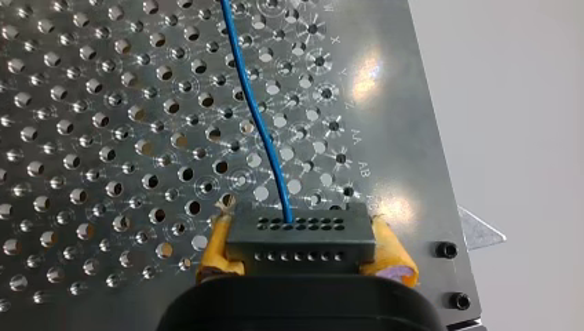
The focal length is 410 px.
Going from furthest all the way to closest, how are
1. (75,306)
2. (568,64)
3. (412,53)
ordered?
(568,64), (412,53), (75,306)

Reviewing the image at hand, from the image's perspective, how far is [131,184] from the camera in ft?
0.77

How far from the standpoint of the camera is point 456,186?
266 millimetres

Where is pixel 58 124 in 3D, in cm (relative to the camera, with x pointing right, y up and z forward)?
(-13.3, 3.0, 23.5)

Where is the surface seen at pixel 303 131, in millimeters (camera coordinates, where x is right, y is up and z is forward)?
(6, 27, 245)

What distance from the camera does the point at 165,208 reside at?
0.774ft

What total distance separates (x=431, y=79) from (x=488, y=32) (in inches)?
1.94

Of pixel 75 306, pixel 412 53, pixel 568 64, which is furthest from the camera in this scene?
pixel 568 64

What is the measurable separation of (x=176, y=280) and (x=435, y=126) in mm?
176

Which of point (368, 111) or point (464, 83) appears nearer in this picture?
point (368, 111)

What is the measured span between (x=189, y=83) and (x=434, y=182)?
156 millimetres

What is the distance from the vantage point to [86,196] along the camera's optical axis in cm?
23.4

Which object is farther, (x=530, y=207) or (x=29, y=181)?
(x=530, y=207)

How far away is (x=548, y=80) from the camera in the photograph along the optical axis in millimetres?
273

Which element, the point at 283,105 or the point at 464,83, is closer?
the point at 283,105

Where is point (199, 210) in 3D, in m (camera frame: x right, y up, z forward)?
(-0.055, -0.019, 0.240)

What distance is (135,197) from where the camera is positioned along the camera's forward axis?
23.5 centimetres

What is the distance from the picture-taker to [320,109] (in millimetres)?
246

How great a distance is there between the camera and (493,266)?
0.26 metres

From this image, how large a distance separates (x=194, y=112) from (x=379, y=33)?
121 millimetres

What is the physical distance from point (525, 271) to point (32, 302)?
0.29 meters

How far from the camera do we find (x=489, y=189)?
0.877 ft

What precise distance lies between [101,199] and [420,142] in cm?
18.8
